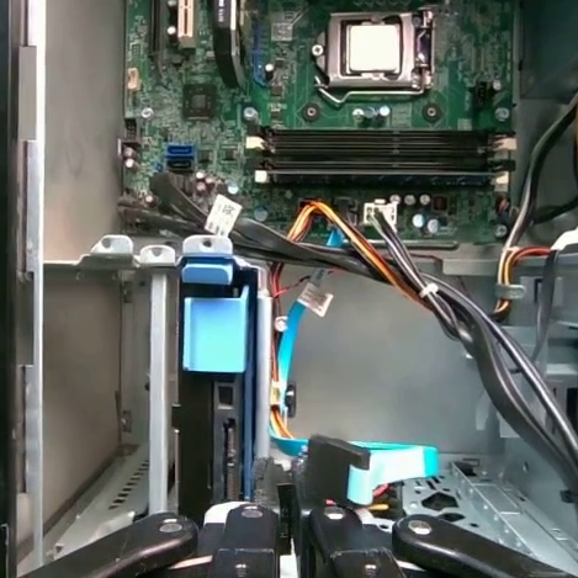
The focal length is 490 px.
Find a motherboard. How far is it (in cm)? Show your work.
Position in the image: (361, 100)
Endpoints: (124, 111), (512, 118)
Size in pixels = √((512 - 124)² + (118 - 111)²) = 388 px
Actual size ≈ 24.4 cm
Distance from the camera = focal length · actual size / size in pixels = 490 · 24.4 / 388 = 30.8 cm
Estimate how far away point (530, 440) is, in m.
0.201
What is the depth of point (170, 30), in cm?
30.2
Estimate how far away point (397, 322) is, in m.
0.325
